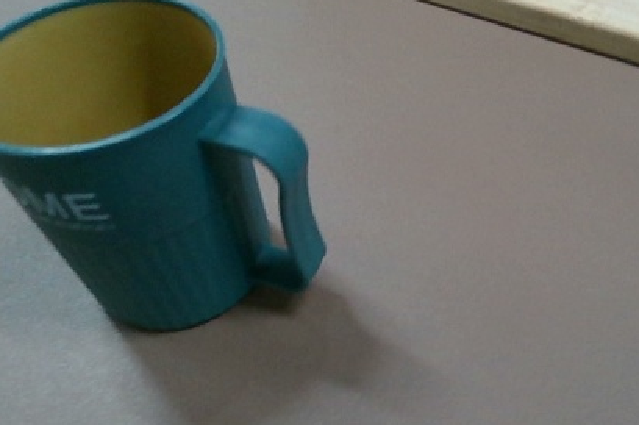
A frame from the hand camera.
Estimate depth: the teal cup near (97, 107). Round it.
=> In this image, the depth of the teal cup near (97, 107) is roughly 23 centimetres.
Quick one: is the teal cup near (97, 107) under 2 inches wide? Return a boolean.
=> False
